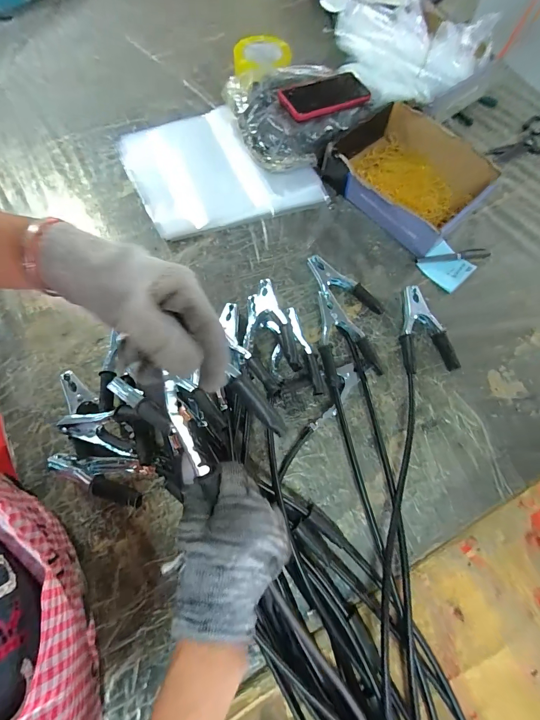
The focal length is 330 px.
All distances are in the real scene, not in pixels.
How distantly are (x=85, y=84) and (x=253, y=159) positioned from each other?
0.43 meters

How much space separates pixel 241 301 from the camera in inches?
20.96

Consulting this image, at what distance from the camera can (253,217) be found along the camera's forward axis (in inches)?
23.13

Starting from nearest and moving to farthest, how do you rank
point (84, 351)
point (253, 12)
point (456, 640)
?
point (456, 640) → point (84, 351) → point (253, 12)

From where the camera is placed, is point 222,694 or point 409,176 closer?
point 222,694

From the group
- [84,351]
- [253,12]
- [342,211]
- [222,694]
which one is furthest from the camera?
[253,12]

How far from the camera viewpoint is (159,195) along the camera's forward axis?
23.45 inches

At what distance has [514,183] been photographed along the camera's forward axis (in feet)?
2.05

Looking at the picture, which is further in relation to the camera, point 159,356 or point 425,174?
point 425,174

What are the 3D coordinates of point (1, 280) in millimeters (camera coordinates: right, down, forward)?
(-205, -60, 251)

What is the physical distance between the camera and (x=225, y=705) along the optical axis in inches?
8.37

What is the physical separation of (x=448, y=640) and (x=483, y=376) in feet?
1.16

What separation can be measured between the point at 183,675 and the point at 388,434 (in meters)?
0.36

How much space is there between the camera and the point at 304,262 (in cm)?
56.2

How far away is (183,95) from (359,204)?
1.499 feet

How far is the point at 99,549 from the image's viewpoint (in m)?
0.41

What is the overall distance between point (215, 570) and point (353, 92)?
74.5cm

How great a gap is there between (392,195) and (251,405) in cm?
50.9

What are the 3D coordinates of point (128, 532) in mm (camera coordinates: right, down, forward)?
(-182, 222, 421)

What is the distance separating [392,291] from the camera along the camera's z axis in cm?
55.1

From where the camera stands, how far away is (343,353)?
0.51 meters

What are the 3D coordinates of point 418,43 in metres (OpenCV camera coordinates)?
(0.283, -0.604, 0.625)

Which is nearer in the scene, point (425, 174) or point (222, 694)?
point (222, 694)
